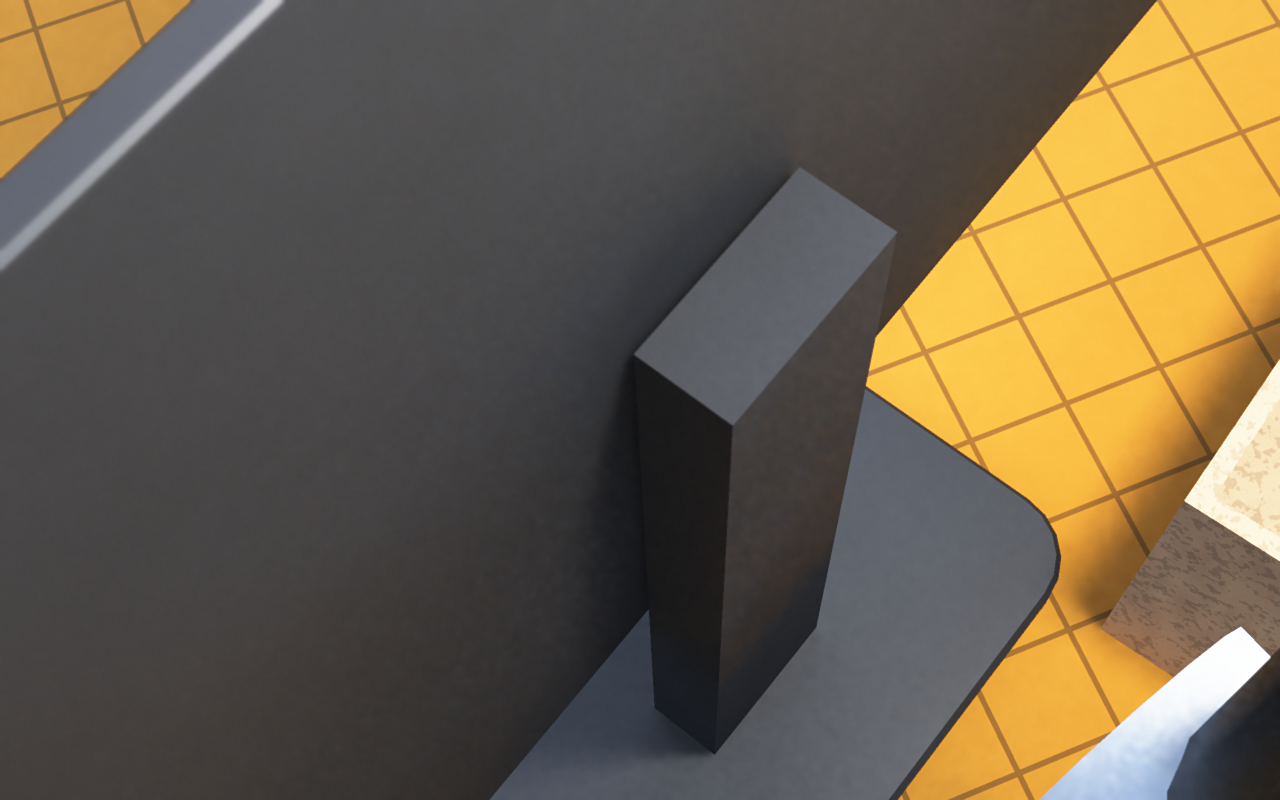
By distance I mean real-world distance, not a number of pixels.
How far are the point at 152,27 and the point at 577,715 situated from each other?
1.078 feet

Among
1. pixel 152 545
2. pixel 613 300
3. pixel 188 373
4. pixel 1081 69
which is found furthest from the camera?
pixel 1081 69

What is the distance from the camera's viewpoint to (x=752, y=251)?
393 millimetres

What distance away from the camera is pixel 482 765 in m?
0.49

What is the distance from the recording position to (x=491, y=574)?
399 millimetres

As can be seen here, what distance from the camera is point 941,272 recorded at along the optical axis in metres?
0.70

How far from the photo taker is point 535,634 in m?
0.46

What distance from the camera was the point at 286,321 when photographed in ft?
0.84

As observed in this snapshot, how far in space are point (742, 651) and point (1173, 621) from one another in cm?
15.1

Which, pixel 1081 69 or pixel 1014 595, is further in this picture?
pixel 1014 595

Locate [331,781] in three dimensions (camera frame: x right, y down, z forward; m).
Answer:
(-0.063, 0.078, 0.394)

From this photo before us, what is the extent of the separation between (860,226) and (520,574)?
0.343 ft

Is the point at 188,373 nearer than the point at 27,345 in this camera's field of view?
No

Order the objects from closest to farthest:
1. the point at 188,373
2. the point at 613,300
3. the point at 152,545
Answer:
the point at 188,373 < the point at 152,545 < the point at 613,300

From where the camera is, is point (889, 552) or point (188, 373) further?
point (889, 552)

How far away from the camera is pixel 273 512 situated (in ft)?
0.95

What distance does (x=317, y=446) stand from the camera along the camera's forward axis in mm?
288

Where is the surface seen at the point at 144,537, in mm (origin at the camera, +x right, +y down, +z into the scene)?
(-67, 19, 259)

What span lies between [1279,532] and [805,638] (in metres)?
0.17

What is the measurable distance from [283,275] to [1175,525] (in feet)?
1.21

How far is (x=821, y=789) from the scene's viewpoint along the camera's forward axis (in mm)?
618

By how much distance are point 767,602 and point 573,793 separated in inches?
4.95

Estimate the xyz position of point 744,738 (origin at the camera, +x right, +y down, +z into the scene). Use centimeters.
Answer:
(3.4, 11.0, 62.5)
